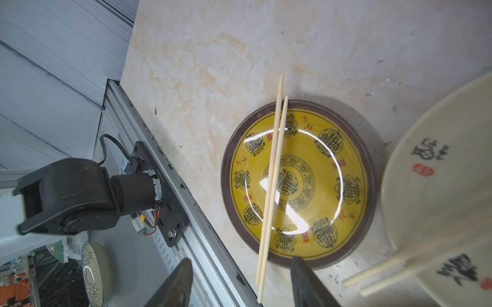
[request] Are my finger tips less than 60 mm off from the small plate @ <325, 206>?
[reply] No.
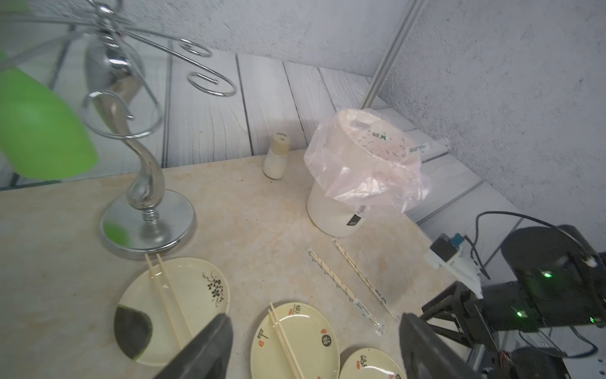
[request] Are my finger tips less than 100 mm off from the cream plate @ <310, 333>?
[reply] No.
